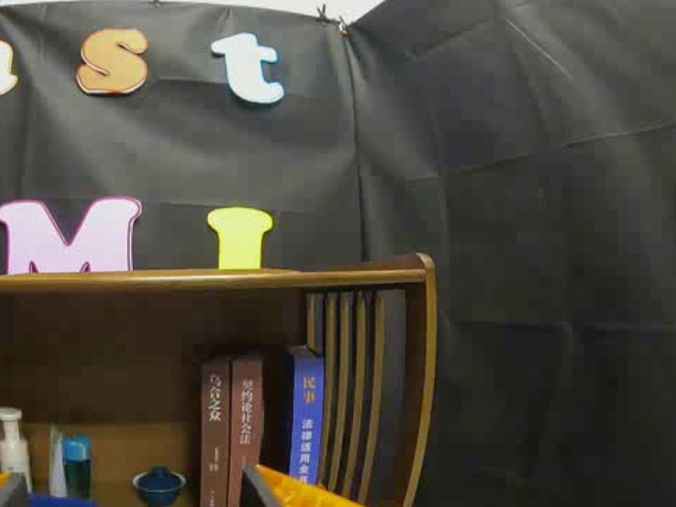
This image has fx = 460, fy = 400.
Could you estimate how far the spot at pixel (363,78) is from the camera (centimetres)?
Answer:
Roughly 131.2 cm
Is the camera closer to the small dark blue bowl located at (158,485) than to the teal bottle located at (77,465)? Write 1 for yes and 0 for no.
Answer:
0
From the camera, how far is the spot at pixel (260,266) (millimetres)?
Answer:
Roughly 1056 mm
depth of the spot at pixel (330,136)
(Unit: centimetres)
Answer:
Roughly 123.4 cm
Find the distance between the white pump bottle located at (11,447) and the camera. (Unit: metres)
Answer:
Roughly 0.430 m
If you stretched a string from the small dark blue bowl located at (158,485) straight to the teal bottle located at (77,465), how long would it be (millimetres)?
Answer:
Roughly 130 mm
